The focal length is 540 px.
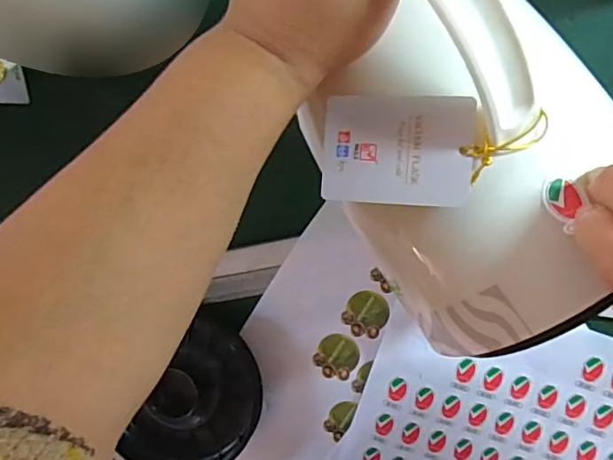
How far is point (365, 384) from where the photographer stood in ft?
1.409

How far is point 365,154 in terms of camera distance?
25.1 cm

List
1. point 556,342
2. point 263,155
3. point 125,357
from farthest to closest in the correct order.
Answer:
point 556,342 > point 263,155 > point 125,357

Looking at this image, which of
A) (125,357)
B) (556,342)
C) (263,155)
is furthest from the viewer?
(556,342)

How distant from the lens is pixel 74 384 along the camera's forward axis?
21.0 cm

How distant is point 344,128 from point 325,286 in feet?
0.636

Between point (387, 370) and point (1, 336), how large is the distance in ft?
0.948

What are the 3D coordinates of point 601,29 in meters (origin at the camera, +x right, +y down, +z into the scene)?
(0.210, -0.143, 0.372)

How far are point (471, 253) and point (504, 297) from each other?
27 millimetres

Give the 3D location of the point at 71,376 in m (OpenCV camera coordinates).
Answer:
(-0.089, 0.056, 0.209)

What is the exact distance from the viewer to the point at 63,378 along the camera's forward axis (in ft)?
0.681

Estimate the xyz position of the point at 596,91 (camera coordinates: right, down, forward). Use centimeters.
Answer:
(15.2, -7.3, 27.4)

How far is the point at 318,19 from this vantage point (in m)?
0.217

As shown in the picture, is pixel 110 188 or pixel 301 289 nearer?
pixel 110 188

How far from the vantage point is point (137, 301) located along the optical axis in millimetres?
220

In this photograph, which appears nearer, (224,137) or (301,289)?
(224,137)

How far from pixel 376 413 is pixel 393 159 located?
0.257m

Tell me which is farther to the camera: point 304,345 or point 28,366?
point 304,345

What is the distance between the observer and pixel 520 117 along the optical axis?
22.4cm

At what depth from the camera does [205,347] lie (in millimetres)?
451

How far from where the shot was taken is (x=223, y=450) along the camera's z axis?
1.468ft

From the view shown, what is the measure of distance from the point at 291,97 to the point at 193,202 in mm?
63
